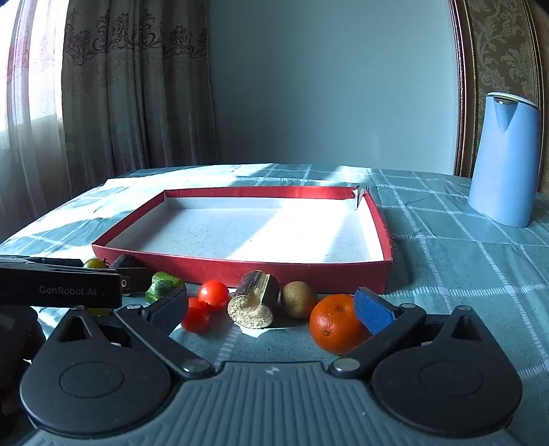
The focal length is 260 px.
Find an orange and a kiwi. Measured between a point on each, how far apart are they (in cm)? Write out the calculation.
Orange: at (334, 326), depth ≈ 15.0 cm
Kiwi: at (298, 297), depth ≈ 18.6 cm
Offset across the image ≈ 2.2 cm
Depth offset = 18.6 − 15.0 = 3.6 cm
Total distance = √(offset across the image² + depth offset²) = √(2.2² + 3.6²) = 4.2 cm
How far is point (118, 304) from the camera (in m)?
0.12
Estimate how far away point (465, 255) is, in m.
0.24
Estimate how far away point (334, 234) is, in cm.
30.6
